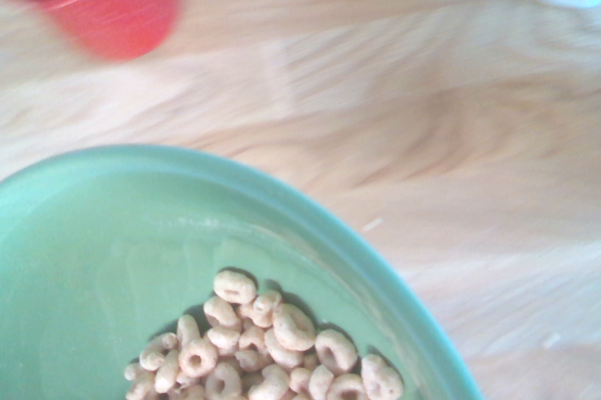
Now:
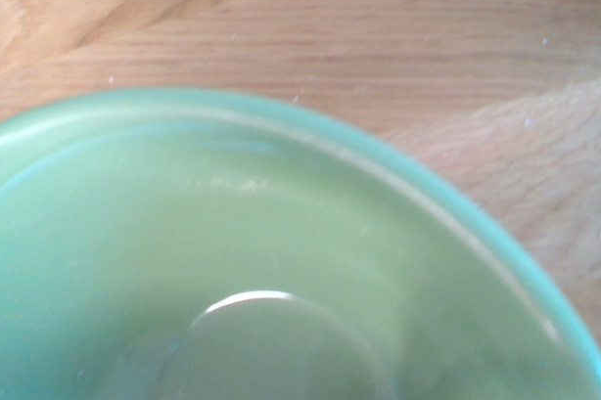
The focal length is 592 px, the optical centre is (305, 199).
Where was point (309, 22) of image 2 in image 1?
[485, 193]
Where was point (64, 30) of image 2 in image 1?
[336, 182]
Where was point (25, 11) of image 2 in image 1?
[312, 169]
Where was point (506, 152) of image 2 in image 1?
[594, 272]
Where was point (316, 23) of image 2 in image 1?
[489, 194]
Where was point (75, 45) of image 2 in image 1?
[343, 191]
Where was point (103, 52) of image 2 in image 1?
[360, 197]
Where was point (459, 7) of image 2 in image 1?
[568, 195]
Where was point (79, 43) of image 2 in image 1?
[346, 191]
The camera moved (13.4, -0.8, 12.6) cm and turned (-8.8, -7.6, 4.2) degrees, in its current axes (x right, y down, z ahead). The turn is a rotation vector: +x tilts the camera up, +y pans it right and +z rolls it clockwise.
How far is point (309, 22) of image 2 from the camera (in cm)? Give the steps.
In image 1: (485, 193)
Lens distortion: small
With the camera's turn undone = (485, 193) rotated by (8.8, 7.6, -4.2) degrees = (574, 81)
Shift in x = 574 - 309 = 265 px
Pixels from centre = 574 - 305 = 269 px
Depth = (focal length * move right - pixels from centre * move ahead) / shift = (592 * 13.4 - 269 * 12.6) / 265 = (7932.8 - 3389.4) / 265 = 4543.4 / 265 = 17.1 cm
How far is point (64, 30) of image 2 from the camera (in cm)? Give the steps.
In image 1: (336, 182)
Lens distortion: small
With the camera's turn undone = (336, 182) rotated by (8.8, 7.6, -4.2) degrees = (412, 84)
Shift in x = 412 - 64 = 348 px
Pixels from centre = 412 - 305 = 107 px
Depth = (focal length * move right - pixels from centre * move ahead) / shift = (592 * 13.4 - 107 * 12.6) / 348 = (7932.8 - 1348.2) / 348 = 6584.6 / 348 = 18.9 cm
